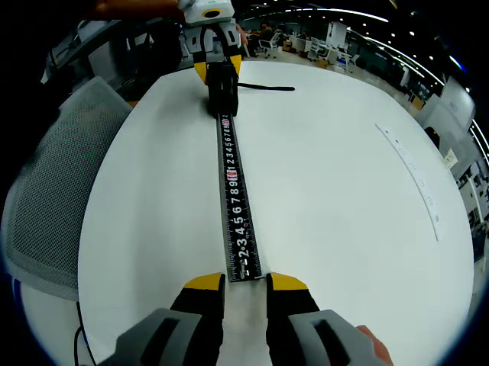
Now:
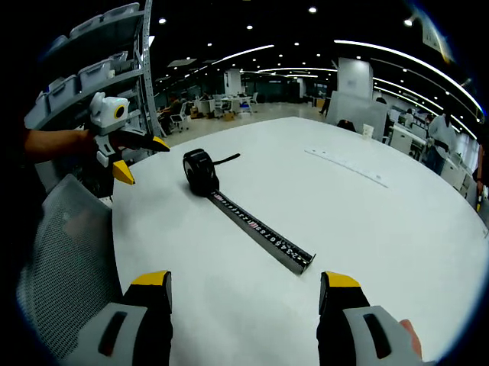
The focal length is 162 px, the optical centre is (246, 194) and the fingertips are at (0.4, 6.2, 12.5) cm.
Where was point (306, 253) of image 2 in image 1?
[258, 260]
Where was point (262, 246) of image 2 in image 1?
[222, 211]
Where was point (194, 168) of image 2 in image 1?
[208, 79]
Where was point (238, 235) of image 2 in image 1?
[211, 180]
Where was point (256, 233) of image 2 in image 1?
[224, 190]
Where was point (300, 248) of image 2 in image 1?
[257, 248]
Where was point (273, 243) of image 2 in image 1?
[232, 217]
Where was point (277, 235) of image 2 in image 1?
[247, 207]
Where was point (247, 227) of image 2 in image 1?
[222, 176]
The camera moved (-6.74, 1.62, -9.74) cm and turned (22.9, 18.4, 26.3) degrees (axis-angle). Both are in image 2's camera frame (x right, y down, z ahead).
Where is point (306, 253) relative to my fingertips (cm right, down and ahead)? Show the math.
Same point in image 1: (258, 260)
Lens distortion: small
Corrected for the turn = (258, 260) rotated by (-22.9, -18.4, -26.3) degrees = (257, 349)
Disparity in y = 349 − 253 = 96 px
Pixels from centre = 349 − 194 = 155 px
Depth = (focal length × move down − pixels from centre × move ahead) / disparity = (162 × 1.62 − 155 × (-9.74)) / 96 = (262.44 − (-1509.7)) / 96 = 1772.14 / 96 = 18.5 cm
Right of the camera ≈ 7.5 cm
Down from the camera ≈ 7.4 cm
Offset = (right, down, depth) − fingertips = (7.5, 7.4, 18.5) − (0.4, 6.2, 12.5) = (7.1, 1.2, 6.0) cm
Is that point where the fingertips would close? no
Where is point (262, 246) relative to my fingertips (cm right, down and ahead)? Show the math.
Same point in image 1: (222, 211)
Lens distortion: small
Corrected for the turn = (222, 211) rotated by (-22.9, -18.4, -26.3) degrees = (188, 314)
Disparity in x = 188 − 262 = -74 px
Pixels from centre = 188 − 246 = -58 px
Depth = (focal length × move right − pixels from centre × move ahead) / disparity = (162 × (-6.74) − (-58) × (-9.74)) / (-74) = (-1091.88 − 564.92) / (-74) = -1656.8 / (-74) = 22.4 cm
Right of the camera ≈ 2.3 cm
Down from the camera ≈ 7.5 cm
Offset = (right, down, depth) − fingertips = (2.3, 7.5, 22.4) − (0.4, 6.2, 12.5) = (1.9, 1.3, 9.9) cm
Is that point where the fingertips would close? no
